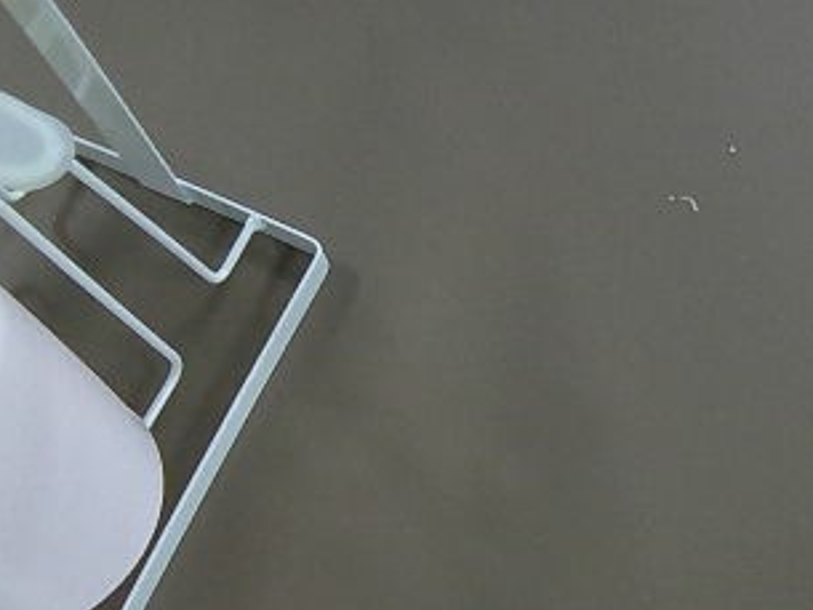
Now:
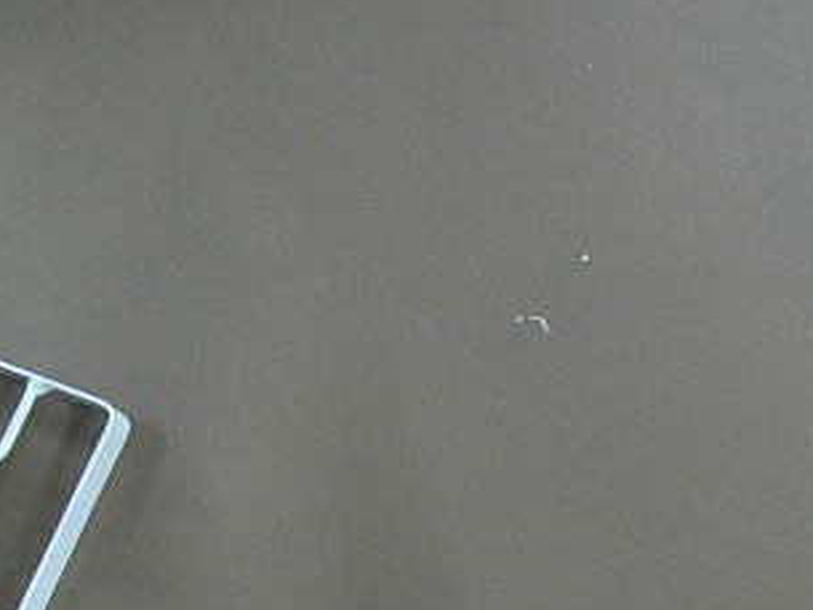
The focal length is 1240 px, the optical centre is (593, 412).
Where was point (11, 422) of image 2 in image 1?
[232, 251]
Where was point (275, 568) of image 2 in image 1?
[450, 394]
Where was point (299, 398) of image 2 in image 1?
[477, 252]
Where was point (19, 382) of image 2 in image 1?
[238, 220]
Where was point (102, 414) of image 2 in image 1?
[308, 252]
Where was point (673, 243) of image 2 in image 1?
[811, 142]
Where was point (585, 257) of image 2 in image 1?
[732, 149]
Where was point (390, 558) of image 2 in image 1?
[550, 392]
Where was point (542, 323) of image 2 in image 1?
[692, 203]
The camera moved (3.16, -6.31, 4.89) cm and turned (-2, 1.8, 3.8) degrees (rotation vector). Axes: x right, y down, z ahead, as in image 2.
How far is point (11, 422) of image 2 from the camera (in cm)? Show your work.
Same point in image 1: (232, 251)
Lens distortion: small
With the camera's turn undone = (232, 251) rotated by (2, -1.8, -3.8) degrees = (176, 231)
Parallax in y = 231 - 422 = -191 px
Pixels from centre = 231 - 412 = -181 px
Depth = (focal length * move down - pixels from centre * move ahead) / parallax = (1240 * (-6.31) - (-181) * 4.89) / (-191) = (-7824.4 - (-885.09)) / (-191) = -6939.31 / (-191) = 36.3 cm
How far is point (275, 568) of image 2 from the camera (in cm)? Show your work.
Same point in image 1: (450, 394)
Lens distortion: small
With the camera's turn undone = (450, 394) rotated by (2, -1.8, -3.8) degrees = (408, 361)
Parallax in y = 361 - 568 = -207 px
Pixels from centre = 361 - 412 = -51 px
Depth = (focal length * move down - pixels from centre * move ahead) / parallax = (1240 * (-6.31) - (-51) * 4.89) / (-207) = (-7824.4 - (-249.39)) / (-207) = -7575.01 / (-207) = 36.6 cm
